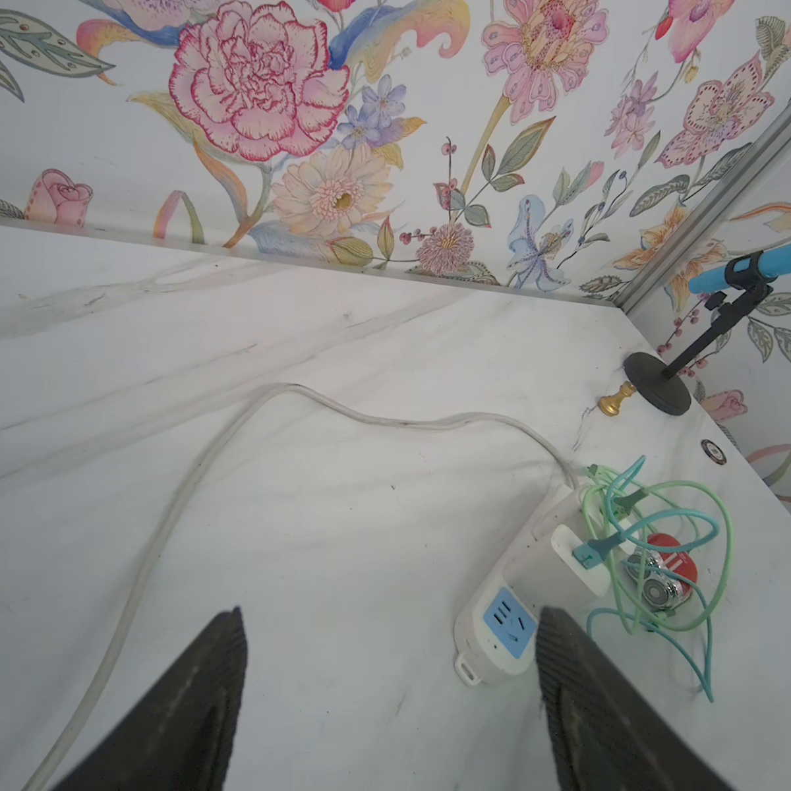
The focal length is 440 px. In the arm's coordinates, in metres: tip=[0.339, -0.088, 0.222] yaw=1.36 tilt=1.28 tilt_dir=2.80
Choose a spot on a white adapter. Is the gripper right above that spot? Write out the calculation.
White adapter: at (538, 578)
Spot straight below the gripper: (237, 769)
Offset right in the picture ≈ 0.175 m
Offset up in the picture ≈ 0.100 m
Picture right, in the arm's axes = (cos(yaw), sin(yaw)) = (cos(1.36), sin(1.36)) = (0.209, 0.978)
Picture up, in the arm's axes = (-sin(yaw), cos(yaw)) = (-0.978, 0.209)
Move = offset right × picture right + offset up × picture up = 0.175 × (0.209, 0.978) + 0.100 × (-0.978, 0.209) = (-0.061, 0.192) m
Goal = tip + move = (0.339, -0.088) + (-0.061, 0.192) = (0.278, 0.104) m
Distance to move = √((-0.061)² + 0.192²) = 0.201 m
Lined up (within 0.02 m)? 0.201 ≥ 0.02, so no
